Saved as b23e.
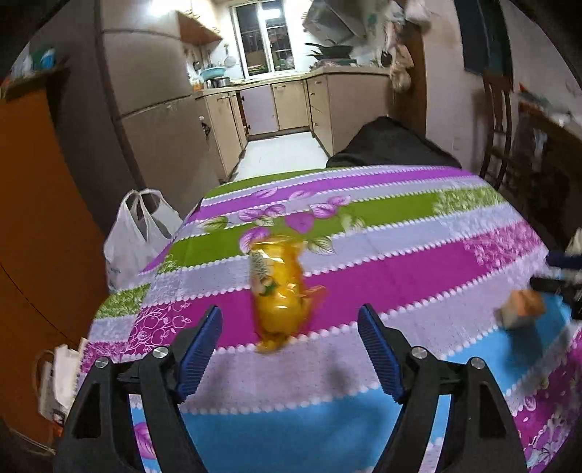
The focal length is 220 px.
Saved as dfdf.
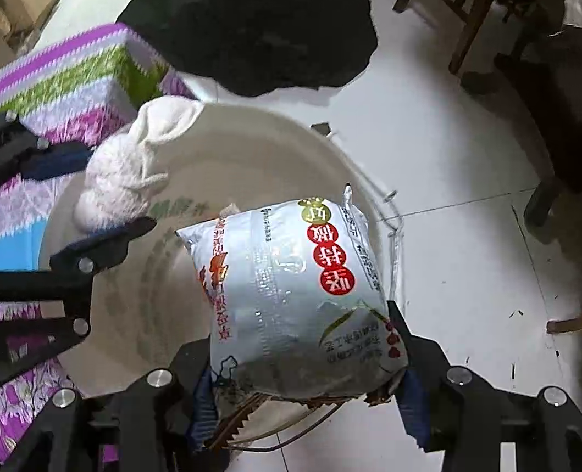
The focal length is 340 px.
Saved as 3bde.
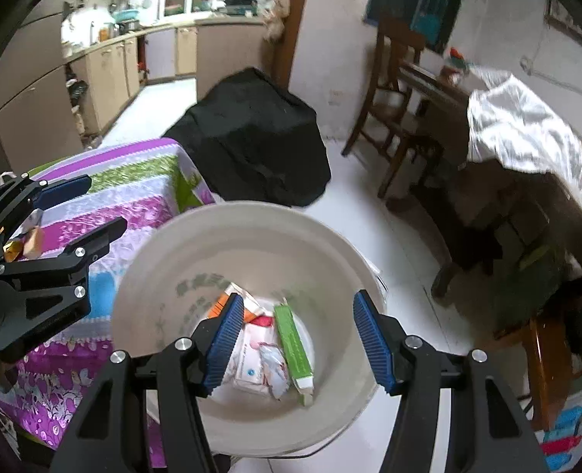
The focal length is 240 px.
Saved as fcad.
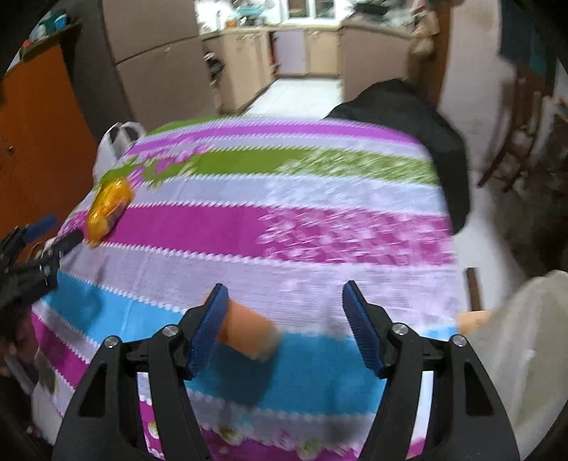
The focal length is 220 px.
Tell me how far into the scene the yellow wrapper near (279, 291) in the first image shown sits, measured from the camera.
I'd estimate 165 mm.
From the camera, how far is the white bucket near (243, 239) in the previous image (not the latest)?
Approximately 286 mm.
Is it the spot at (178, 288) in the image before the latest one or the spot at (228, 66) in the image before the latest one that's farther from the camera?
Farther: the spot at (228, 66) in the image before the latest one
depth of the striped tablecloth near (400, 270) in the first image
Around 208 mm.
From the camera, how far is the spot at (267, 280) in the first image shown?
The spot at (267, 280) in the first image shown sits about 169 mm away.
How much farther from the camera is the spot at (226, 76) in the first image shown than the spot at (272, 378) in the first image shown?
2253 mm, approximately.
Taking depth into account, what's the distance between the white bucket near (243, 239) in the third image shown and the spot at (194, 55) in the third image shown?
approx 3032 mm
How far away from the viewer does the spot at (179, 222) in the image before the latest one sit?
Depth: 221 mm.
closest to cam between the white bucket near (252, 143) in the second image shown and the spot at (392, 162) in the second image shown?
Should be the white bucket near (252, 143) in the second image shown.
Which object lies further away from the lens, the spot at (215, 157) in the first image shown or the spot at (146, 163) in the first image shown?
That's the spot at (215, 157) in the first image shown.
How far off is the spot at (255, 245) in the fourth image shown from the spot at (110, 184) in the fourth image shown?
Best guess: 229 mm.
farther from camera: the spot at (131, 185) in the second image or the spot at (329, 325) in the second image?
The farther one is the spot at (131, 185) in the second image.
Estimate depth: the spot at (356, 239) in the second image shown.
I'd say 97 mm.
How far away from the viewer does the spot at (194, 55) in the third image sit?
Roughly 2040 mm.
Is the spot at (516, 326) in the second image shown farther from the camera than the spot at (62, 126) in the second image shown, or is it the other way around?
That would be the spot at (516, 326) in the second image shown.
